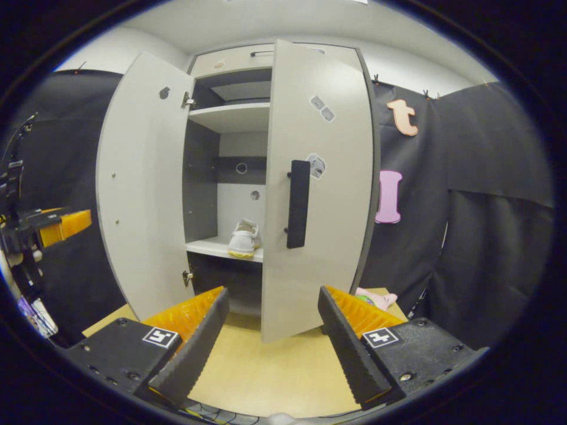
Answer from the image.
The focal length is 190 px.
Let me know the depth of pixel x=272, y=190. Give it in cm.

28.9 cm

What's the range from the camera to pixel x=286, y=162? Give it in cm.

29.0 cm

How far into the scene is pixel x=352, y=335, counting from the camera? Give it in cm.

7.5 cm

Pick the farther one: pixel x=362, y=275 or pixel x=151, y=239.

pixel x=362, y=275

How distant is pixel x=225, y=223 from pixel x=272, y=190? Give it in cm.

52.0 cm

